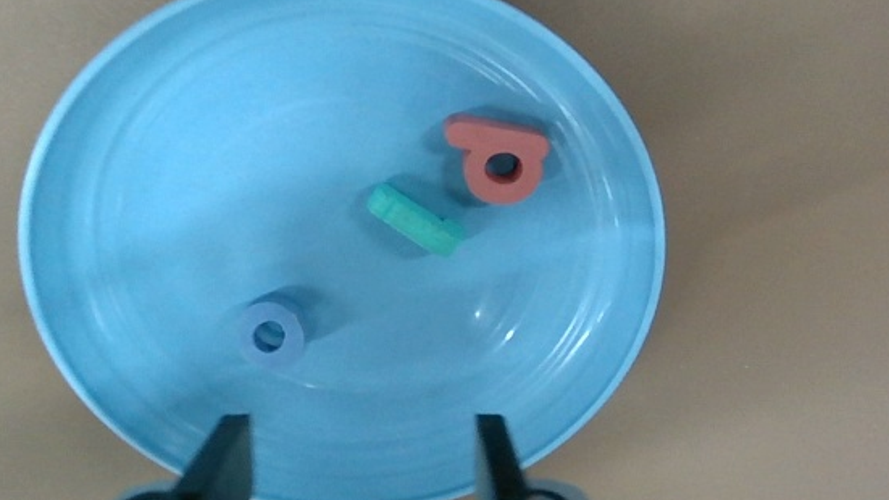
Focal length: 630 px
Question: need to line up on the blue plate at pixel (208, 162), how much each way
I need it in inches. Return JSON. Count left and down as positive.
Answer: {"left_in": 1.9, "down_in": -2.9}

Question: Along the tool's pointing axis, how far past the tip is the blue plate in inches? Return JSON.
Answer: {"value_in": 1.4}

